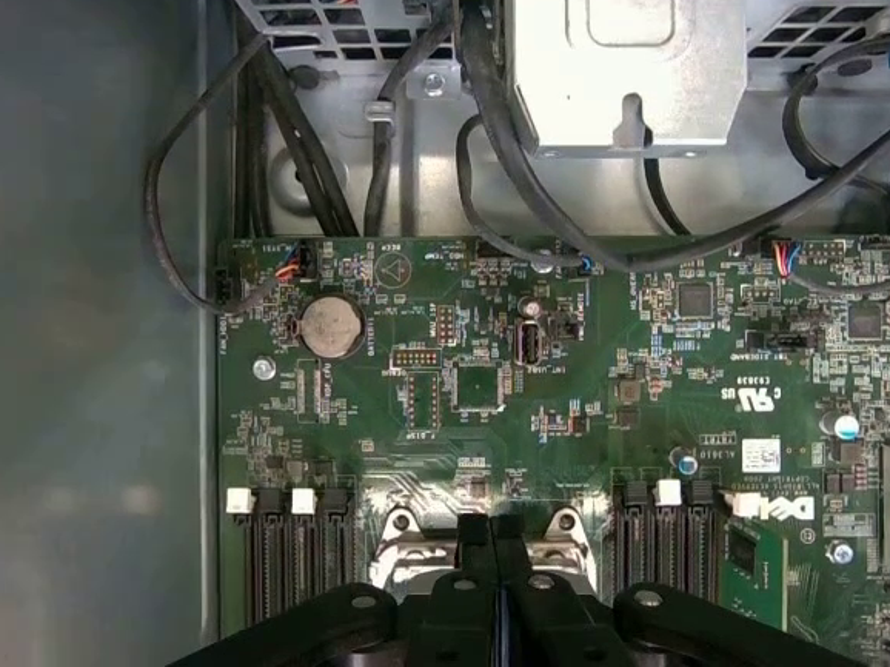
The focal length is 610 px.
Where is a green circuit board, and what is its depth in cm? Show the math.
Position in the image: (502, 382)
Edge pixels: (219, 444), (879, 454)
Span in the image = sqrt((879 - 219)^2 + (454 - 444)^2) = 660 px
Actual span ≈ 22.5 cm
Distance = focal length * actual span / span in the image = 610 * 22.5 / 660 = 20.8 cm
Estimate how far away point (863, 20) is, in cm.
18.4
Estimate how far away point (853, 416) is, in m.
0.200
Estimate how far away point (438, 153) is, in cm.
22.2
